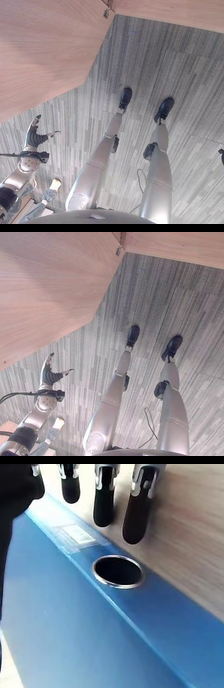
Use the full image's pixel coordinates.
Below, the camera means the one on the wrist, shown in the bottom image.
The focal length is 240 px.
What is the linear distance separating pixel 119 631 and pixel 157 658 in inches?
0.90

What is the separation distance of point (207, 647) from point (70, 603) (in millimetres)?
79

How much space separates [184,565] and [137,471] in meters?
0.061

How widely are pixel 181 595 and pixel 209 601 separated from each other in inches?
0.56

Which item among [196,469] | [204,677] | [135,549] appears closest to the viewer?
[204,677]

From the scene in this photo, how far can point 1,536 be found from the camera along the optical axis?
61 millimetres

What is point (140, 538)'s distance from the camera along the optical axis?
6.39 inches

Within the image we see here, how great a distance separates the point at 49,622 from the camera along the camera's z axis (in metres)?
0.192

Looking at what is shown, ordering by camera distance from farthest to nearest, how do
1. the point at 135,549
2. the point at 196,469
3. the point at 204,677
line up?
the point at 135,549, the point at 196,469, the point at 204,677

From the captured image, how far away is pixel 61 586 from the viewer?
0.164 m

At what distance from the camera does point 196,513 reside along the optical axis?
0.143m

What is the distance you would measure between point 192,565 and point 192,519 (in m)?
0.026

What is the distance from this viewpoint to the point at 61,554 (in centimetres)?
15.5

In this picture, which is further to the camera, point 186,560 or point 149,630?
point 186,560

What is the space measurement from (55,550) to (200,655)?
0.331 feet

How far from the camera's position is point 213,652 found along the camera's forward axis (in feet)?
0.397

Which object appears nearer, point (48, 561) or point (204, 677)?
point (204, 677)

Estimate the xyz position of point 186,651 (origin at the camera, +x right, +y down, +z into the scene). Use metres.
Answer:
(0.031, 0.033, 0.116)

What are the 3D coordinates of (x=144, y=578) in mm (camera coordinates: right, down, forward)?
(19, 1, 156)

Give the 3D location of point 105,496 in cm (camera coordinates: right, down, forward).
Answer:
(-0.4, -5.5, 16.6)

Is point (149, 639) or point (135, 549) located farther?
point (135, 549)

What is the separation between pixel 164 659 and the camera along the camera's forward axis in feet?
0.357

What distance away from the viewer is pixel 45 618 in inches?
7.80
